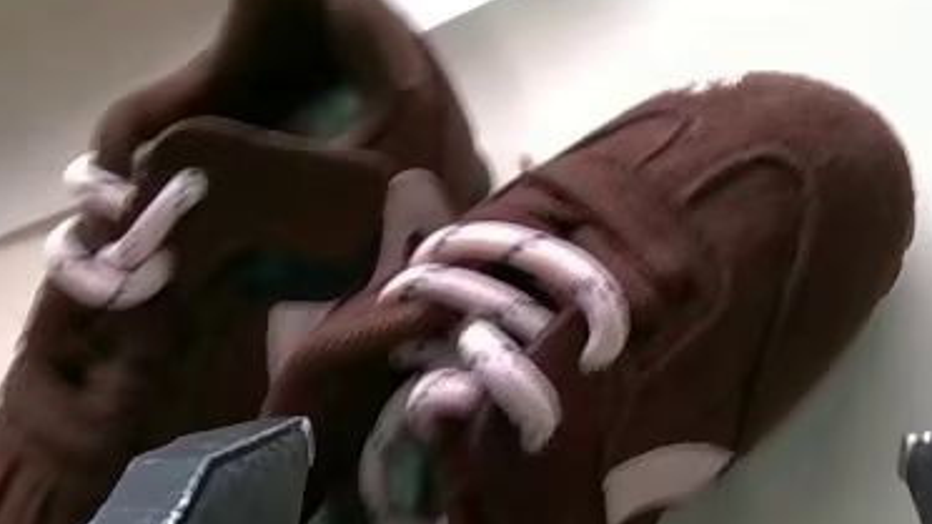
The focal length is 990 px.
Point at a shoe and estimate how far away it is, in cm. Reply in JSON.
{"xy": [579, 349], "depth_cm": 14.1}
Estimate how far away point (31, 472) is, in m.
0.189
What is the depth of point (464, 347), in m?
0.139
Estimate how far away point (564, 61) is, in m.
0.246
